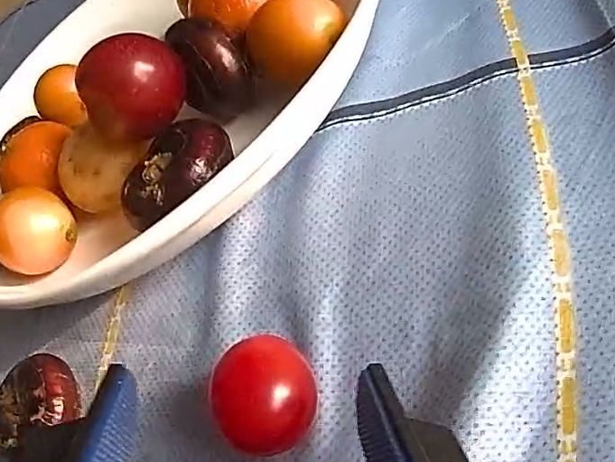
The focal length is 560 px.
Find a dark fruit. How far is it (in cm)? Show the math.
Location: (187, 154)
Edges: (123, 209), (219, 126)
Size in pixels = √((219 - 123)² + (209 - 126)²) = 127 px
Real size ≈ 4.4 cm
Distance = focal length · real size / size in pixels = 560 · 4.4 / 127 = 19.4 cm
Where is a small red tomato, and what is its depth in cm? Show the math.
Location: (262, 386)
Edges: (245, 340), (282, 452)
Size in pixels = √((282 - 245)² + (452 - 340)²) = 118 px
Real size ≈ 3.1 cm
Distance = focal length · real size / size in pixels = 560 · 3.1 / 118 = 14.7 cm
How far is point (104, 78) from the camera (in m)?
0.185
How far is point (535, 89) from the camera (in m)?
0.164
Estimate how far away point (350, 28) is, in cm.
16.8
